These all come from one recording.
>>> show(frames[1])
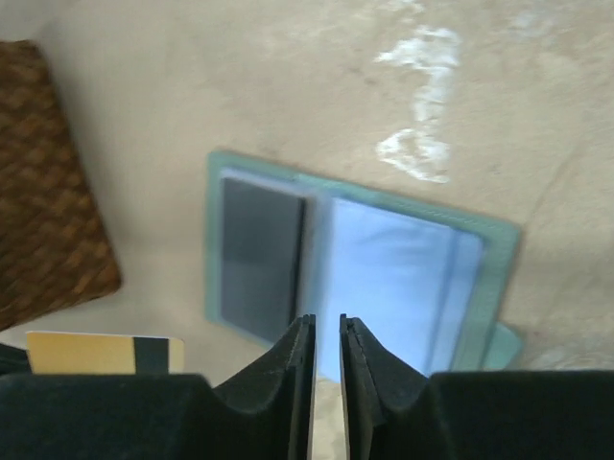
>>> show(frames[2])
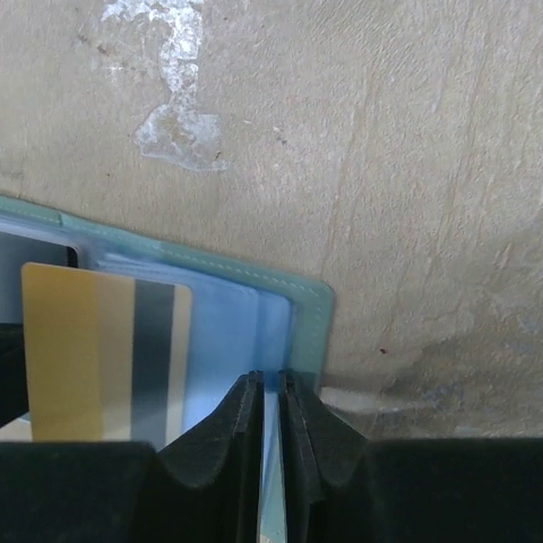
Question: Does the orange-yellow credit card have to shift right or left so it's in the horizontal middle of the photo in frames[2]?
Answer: right

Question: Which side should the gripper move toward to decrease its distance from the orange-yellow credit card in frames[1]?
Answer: left

